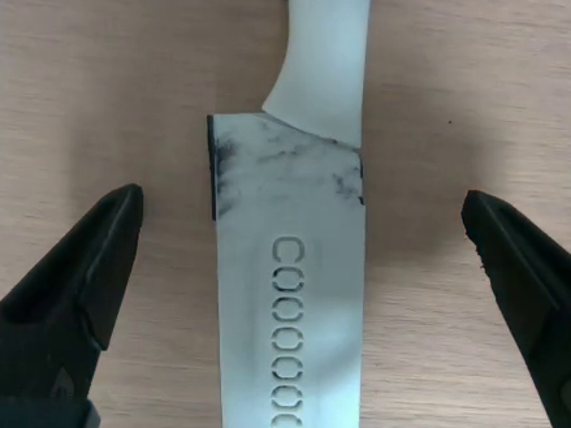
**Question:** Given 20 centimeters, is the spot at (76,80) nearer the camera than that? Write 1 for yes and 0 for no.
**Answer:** 1

